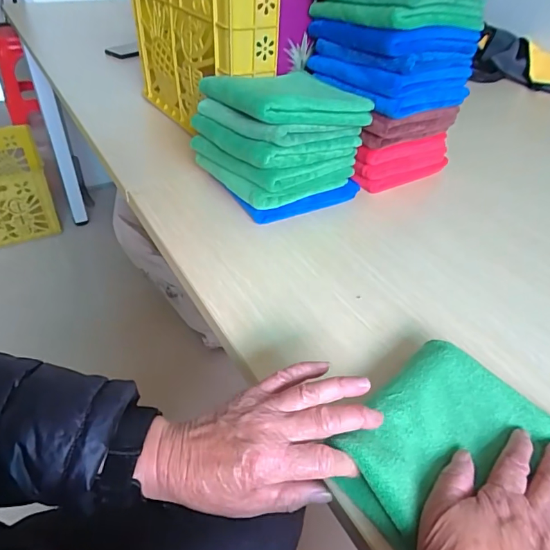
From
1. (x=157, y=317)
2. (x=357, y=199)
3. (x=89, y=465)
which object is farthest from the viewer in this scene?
(x=157, y=317)

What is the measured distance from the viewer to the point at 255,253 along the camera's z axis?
556 millimetres

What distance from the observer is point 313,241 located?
57.8 cm

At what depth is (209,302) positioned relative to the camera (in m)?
0.48

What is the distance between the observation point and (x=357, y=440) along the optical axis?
1.024 feet

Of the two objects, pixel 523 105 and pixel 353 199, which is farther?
pixel 523 105

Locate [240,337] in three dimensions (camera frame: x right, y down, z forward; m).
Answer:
(-0.034, 0.062, 0.437)

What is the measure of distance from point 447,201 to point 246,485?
0.54 metres

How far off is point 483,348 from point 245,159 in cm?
35.2

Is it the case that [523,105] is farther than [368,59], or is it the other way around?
[523,105]

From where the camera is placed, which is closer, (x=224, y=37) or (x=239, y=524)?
(x=239, y=524)

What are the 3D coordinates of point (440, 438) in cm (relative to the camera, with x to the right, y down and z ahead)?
(12.6, 12.4, 33.5)

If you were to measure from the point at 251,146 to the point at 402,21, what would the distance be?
24.6cm

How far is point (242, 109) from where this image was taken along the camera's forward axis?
0.55 m

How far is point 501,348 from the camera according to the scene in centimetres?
46.0

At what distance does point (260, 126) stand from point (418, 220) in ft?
0.87

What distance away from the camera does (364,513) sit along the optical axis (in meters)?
0.31

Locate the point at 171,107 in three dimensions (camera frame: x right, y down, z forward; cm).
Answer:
(-20.7, -33.4, 88.0)

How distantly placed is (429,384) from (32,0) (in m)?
2.35

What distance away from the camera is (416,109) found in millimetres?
620

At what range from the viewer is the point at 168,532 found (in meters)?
0.40

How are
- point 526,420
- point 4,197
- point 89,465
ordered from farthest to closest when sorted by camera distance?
point 4,197
point 526,420
point 89,465

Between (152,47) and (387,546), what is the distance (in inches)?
35.75
